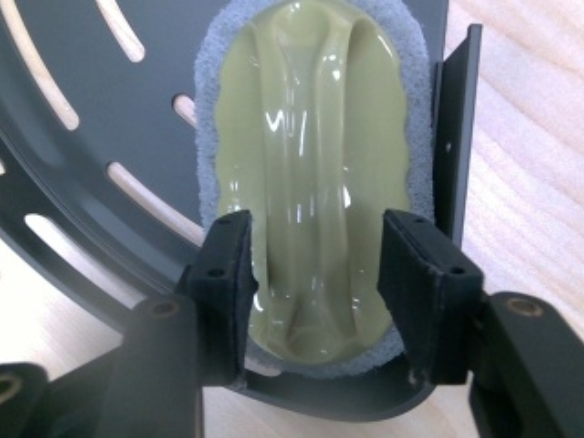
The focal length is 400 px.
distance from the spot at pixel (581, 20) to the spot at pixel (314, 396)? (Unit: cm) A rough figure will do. Approximately 16 centimetres
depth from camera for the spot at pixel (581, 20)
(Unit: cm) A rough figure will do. Approximately 15 centimetres
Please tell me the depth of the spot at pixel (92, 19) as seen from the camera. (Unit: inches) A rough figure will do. Approximately 6 inches
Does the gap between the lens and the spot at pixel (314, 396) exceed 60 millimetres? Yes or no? Yes
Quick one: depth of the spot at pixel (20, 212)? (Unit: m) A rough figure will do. Approximately 0.15 metres
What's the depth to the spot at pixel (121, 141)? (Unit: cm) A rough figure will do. Approximately 16 centimetres
